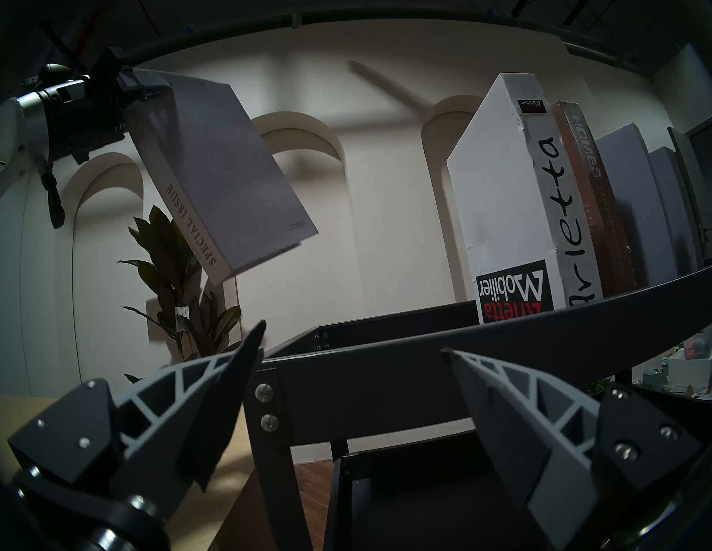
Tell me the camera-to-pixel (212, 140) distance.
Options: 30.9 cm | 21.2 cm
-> 30.9 cm
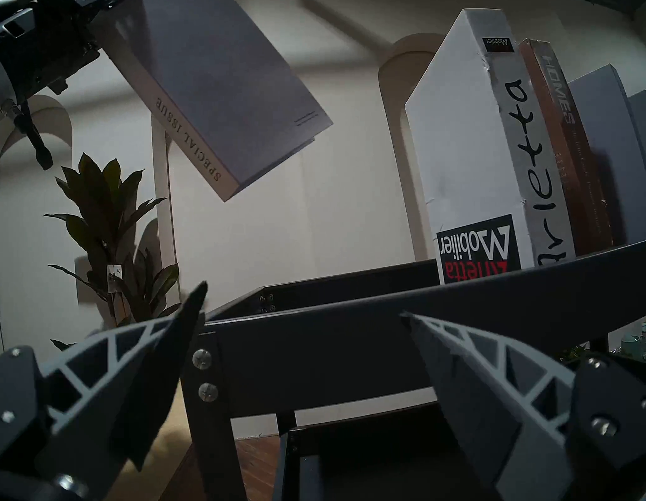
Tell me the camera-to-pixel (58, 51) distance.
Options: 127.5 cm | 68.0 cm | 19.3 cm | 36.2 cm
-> 19.3 cm
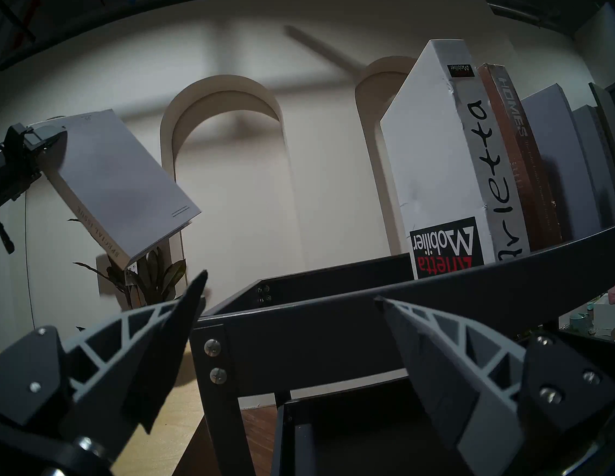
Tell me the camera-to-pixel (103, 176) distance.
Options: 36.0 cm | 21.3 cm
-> 36.0 cm
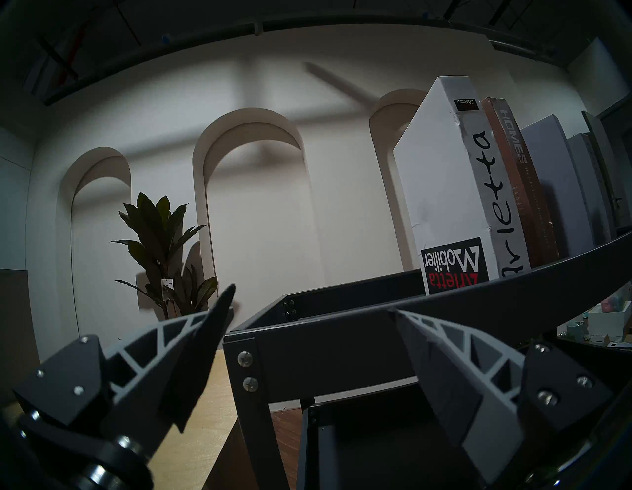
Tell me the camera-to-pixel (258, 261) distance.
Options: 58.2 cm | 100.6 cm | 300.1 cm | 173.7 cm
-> 173.7 cm
